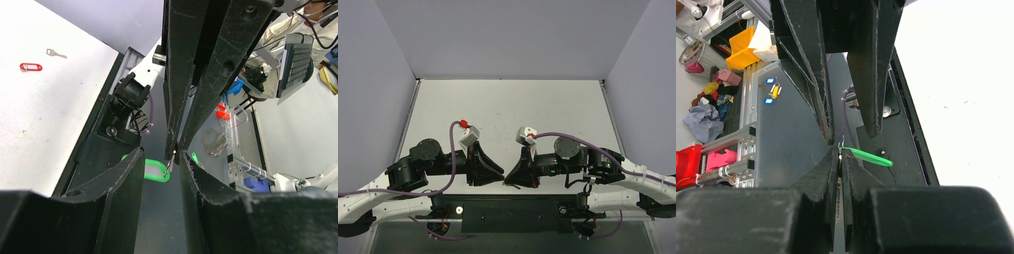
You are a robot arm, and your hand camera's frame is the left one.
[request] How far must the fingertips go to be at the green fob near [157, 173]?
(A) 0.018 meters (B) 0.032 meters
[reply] B
